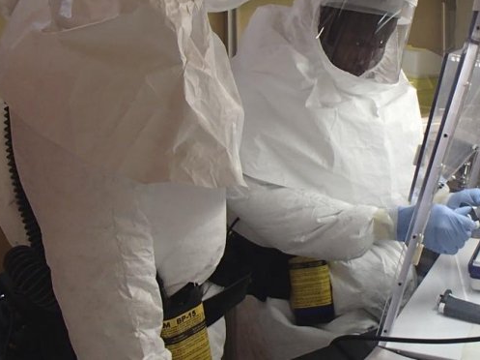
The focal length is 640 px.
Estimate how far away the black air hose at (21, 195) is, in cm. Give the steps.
Edges: (4, 107), (45, 263)
Physical span ≈ 26.3 cm
Span in pixels = √((45 - 4)² + (263 - 107)²) = 161 px
Depth = focal length · physical span / span in pixels = 640 · 26.3 / 161 = 104.5 cm
